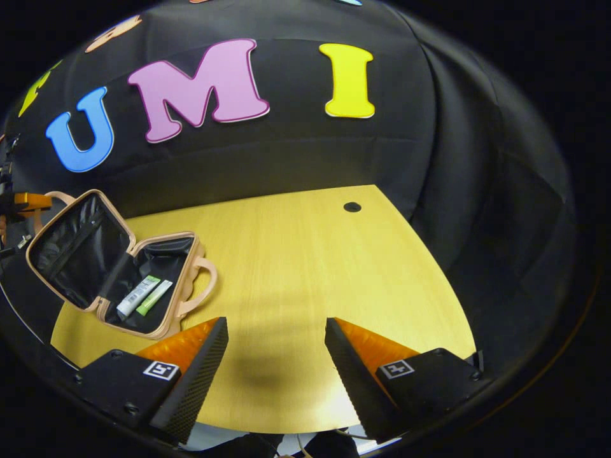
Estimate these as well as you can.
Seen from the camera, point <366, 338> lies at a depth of 11 cm.
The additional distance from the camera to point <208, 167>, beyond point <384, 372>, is 49 cm.
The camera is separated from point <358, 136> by 58 cm.
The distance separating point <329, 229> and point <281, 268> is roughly 19 cm.
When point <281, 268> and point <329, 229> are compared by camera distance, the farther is point <329, 229>.
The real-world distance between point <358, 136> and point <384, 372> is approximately 67 cm.
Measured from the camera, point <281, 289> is 40 cm away.
